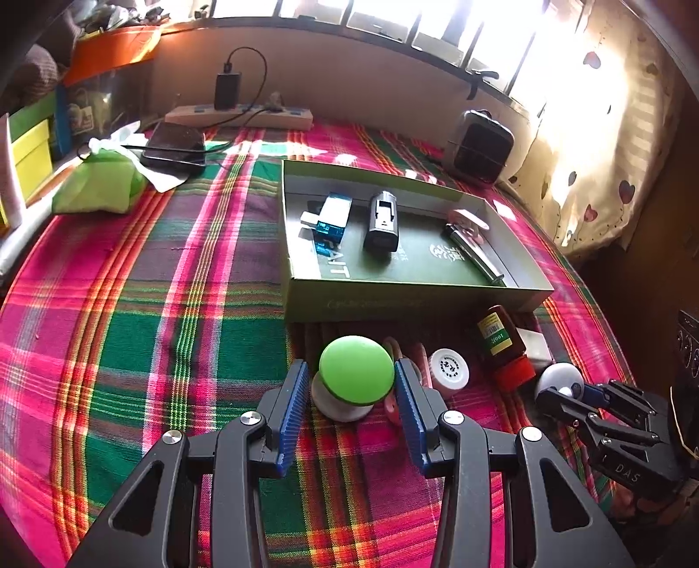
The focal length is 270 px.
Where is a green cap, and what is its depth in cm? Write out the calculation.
Position in the image: (355, 369)
Edge pixels: (322, 353), (391, 387)
Span in pixels = √((391 - 322)² + (387 - 353)²) = 77 px
Actual span ≈ 3.3 cm
Distance = focal length · actual span / span in pixels = 270 · 3.3 / 77 = 11.6 cm
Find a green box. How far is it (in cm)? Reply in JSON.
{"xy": [316, 282], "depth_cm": 12.9}
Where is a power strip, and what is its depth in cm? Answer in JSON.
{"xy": [197, 115], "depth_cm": 30.9}
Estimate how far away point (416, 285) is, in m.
0.15
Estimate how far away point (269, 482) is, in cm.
9.6
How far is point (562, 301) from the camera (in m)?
0.27
